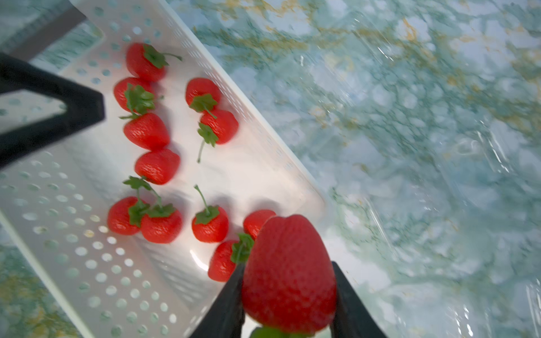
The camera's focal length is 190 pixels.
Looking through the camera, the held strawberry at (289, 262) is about 2.9 inches away.
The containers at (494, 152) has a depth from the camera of 10.8 inches.
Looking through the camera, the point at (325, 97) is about 10.5 inches away.
